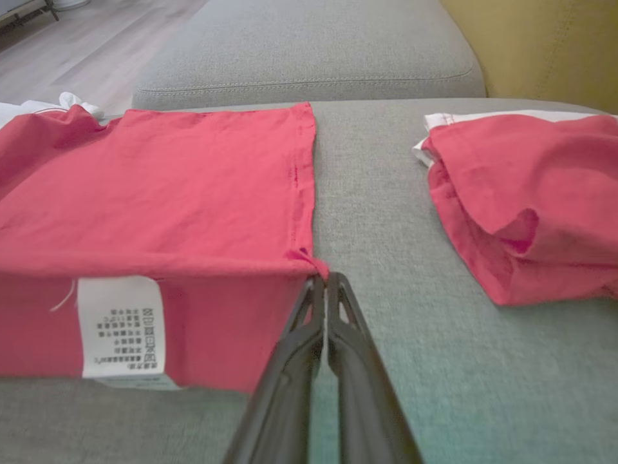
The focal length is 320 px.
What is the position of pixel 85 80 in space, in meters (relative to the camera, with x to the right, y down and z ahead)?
(-0.994, -0.670, 1.471)

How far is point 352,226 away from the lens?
19.2cm

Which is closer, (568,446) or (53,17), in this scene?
(568,446)

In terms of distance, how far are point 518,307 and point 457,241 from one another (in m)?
0.045

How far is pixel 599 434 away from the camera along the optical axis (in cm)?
11.2

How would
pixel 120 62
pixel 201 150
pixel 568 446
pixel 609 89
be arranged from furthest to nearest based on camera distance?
1. pixel 120 62
2. pixel 609 89
3. pixel 201 150
4. pixel 568 446

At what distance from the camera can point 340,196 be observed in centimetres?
21.0

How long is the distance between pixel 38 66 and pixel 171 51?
1.752 m

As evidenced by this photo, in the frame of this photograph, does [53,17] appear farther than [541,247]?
Yes

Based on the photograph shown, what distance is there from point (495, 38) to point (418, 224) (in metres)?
0.442

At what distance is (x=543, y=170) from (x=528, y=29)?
14.24 inches

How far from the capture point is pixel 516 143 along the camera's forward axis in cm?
16.8

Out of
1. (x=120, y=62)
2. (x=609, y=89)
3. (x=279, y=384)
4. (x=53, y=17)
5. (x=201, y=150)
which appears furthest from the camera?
(x=53, y=17)

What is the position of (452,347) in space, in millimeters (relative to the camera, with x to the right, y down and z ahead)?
(66, 53, 139)

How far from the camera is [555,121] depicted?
197 mm

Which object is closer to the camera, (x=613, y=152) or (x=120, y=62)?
(x=613, y=152)

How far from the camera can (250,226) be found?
190 mm

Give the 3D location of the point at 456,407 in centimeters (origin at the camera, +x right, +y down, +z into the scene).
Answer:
(6.1, 7.3, 12.3)

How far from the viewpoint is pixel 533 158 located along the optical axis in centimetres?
15.7

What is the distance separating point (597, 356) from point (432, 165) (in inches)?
5.44

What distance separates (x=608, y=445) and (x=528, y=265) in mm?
78

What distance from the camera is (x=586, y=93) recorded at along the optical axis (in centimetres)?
37.9

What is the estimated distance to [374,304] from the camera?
15.6 centimetres
